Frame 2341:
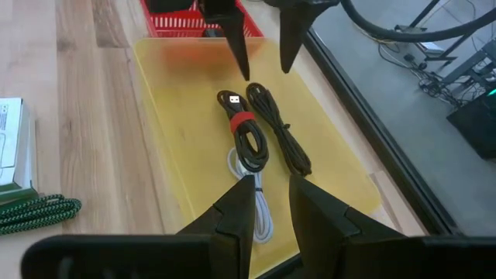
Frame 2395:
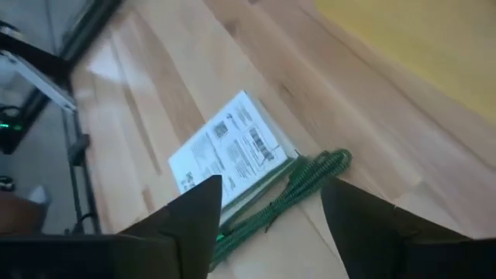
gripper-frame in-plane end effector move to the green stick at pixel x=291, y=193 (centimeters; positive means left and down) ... -2, +6
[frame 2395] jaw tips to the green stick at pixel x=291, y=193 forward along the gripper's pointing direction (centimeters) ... 9
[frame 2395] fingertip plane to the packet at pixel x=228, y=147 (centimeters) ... 12
